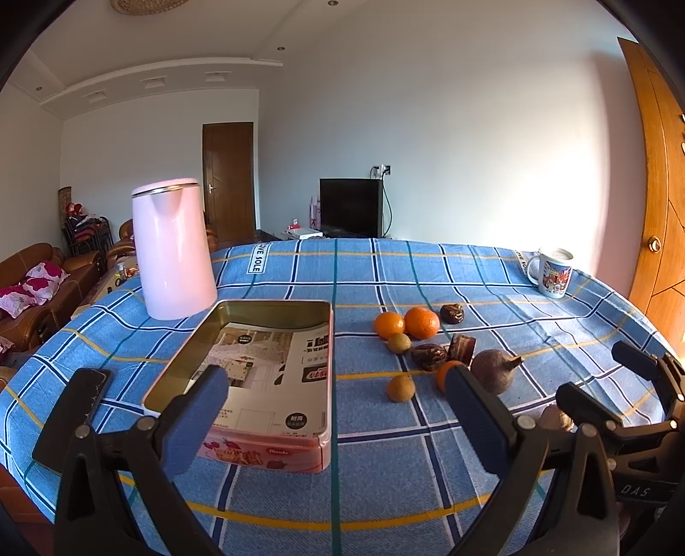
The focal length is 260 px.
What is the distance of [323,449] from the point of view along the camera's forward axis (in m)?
0.150

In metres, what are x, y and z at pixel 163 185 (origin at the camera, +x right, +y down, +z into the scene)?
(-0.245, -0.153, 0.293)

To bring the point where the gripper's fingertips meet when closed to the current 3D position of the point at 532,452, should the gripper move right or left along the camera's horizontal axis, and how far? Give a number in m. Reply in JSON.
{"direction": "right", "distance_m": 0.053}

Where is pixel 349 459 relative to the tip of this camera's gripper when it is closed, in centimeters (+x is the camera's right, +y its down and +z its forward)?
(1.1, 9.5, 4.2)

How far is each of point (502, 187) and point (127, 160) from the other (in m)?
4.605

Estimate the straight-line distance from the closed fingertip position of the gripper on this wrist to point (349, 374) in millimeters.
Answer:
146

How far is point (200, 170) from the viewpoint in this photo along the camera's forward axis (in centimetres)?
348.7

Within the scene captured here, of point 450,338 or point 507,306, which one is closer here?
point 450,338

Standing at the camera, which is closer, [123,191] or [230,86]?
[123,191]

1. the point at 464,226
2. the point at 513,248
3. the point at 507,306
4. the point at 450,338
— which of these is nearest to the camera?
the point at 450,338

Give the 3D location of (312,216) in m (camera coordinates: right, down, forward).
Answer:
(-0.223, -0.766, 2.552)

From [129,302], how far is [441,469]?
0.511 metres

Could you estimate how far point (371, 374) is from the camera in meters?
0.265

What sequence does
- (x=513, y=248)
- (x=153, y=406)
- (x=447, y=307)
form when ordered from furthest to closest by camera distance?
(x=513, y=248), (x=447, y=307), (x=153, y=406)

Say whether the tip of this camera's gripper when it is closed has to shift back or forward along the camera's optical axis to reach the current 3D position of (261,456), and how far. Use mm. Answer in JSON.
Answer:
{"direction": "forward", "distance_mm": 22}

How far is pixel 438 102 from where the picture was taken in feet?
3.948

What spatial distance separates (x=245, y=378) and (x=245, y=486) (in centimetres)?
12.5

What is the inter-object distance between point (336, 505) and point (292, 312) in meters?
0.236

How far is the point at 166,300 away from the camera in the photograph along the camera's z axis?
0.350m

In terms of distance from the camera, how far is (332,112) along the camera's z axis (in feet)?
6.736

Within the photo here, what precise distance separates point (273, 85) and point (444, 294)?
410.9 centimetres

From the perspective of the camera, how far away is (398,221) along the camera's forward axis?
1.788m

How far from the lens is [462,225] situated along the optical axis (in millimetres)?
1379

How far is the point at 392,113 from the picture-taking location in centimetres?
152.2

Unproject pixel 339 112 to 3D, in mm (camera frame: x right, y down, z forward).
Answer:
(40, -1644, 1980)

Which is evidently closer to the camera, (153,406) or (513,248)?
(153,406)

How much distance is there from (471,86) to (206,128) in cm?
395.8
